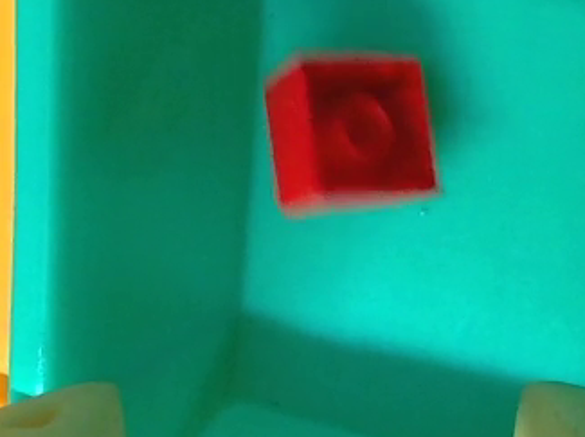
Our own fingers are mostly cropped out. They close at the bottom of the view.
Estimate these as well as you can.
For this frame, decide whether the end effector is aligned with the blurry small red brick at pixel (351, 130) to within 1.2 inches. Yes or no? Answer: Yes.
